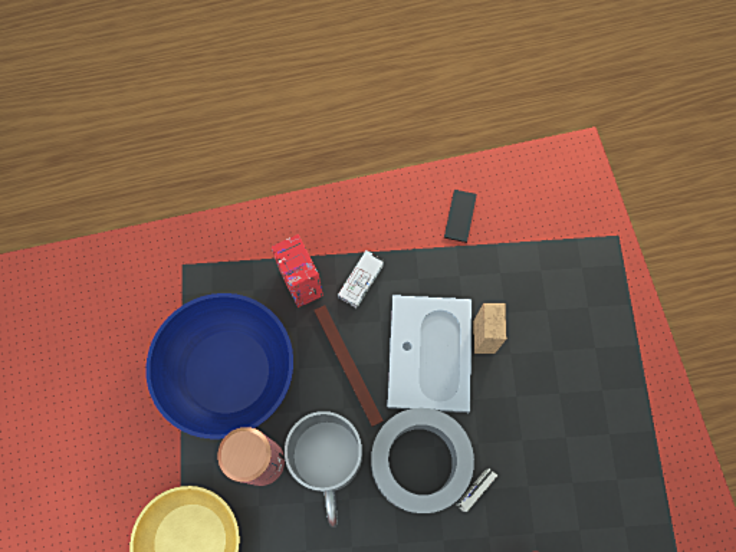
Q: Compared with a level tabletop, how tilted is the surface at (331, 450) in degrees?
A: 0
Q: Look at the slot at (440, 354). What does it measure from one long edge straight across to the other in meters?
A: 0.05
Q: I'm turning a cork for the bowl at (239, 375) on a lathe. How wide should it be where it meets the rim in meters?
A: 0.16
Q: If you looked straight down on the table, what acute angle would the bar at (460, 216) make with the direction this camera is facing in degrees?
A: 13
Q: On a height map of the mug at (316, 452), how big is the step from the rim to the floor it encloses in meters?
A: 0.07
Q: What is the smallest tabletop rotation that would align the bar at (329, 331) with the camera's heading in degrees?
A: 27
